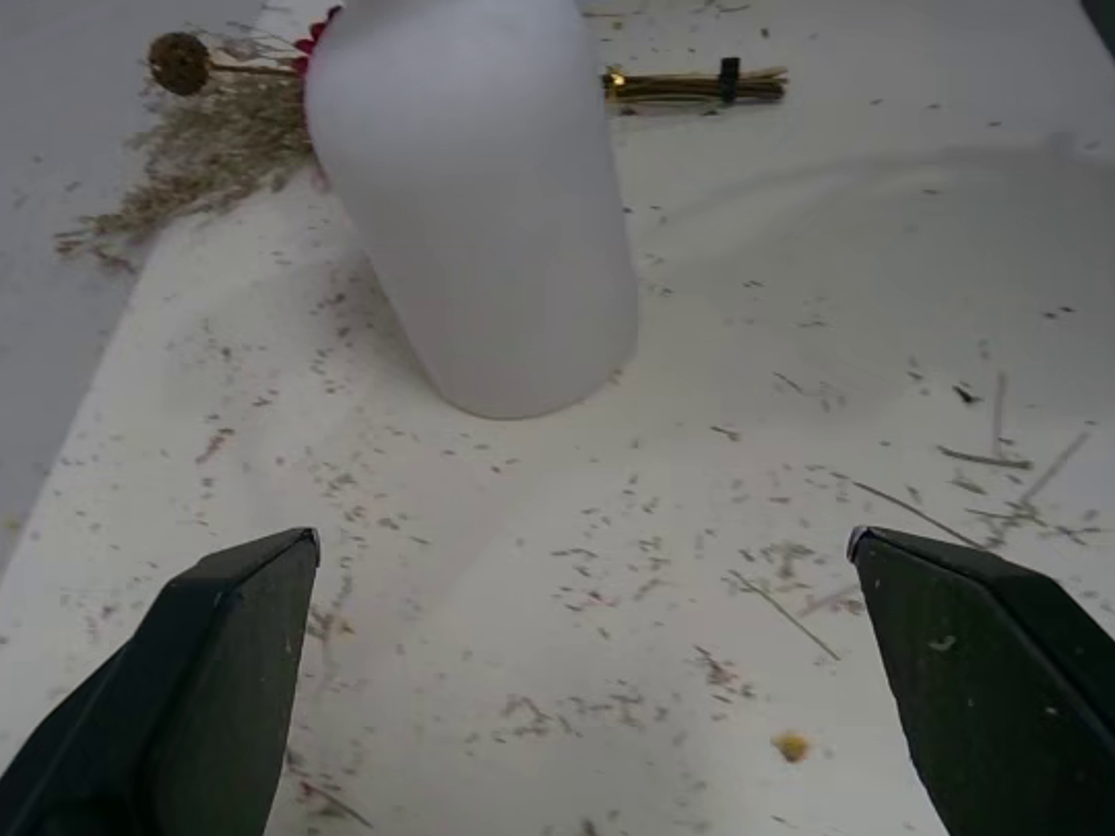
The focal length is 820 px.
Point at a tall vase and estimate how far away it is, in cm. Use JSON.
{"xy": [457, 118], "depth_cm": 17.8}
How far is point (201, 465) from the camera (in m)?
0.28
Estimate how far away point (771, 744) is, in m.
0.19
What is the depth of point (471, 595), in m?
0.23
